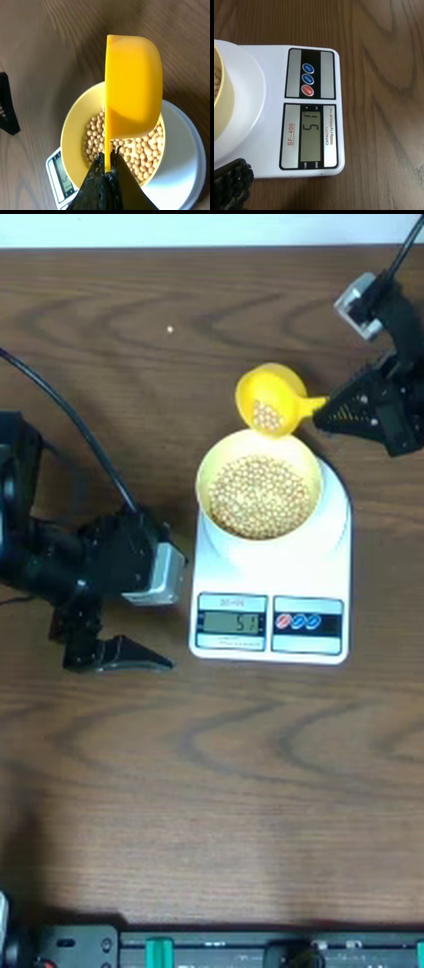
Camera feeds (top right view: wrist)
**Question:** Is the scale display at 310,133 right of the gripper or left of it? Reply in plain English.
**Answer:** Measured against the claw, the scale display at 310,133 lies left.

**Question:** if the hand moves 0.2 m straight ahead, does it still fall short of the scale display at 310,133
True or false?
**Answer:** False

